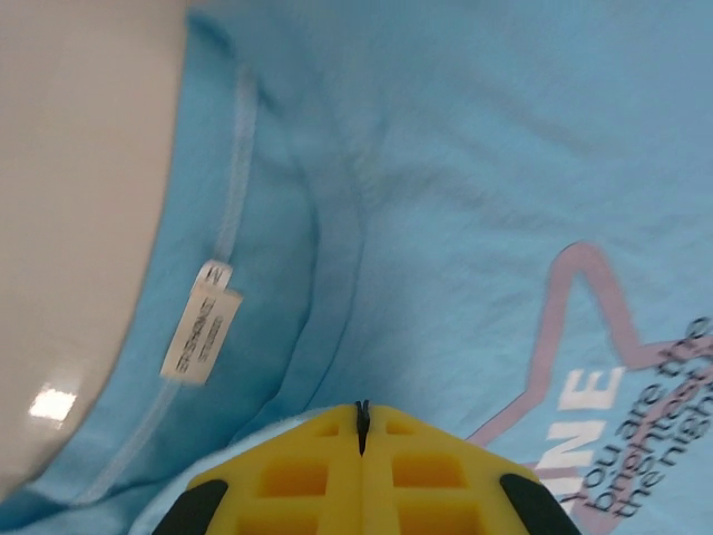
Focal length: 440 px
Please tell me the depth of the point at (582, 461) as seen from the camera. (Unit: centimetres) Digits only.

22.7

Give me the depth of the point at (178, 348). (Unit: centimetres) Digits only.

15.7

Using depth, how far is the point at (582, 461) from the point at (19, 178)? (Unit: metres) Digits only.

0.272

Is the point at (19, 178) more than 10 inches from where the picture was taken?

No

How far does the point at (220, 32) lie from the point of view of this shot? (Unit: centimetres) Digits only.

13.0

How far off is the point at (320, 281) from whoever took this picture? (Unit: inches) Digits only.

6.4

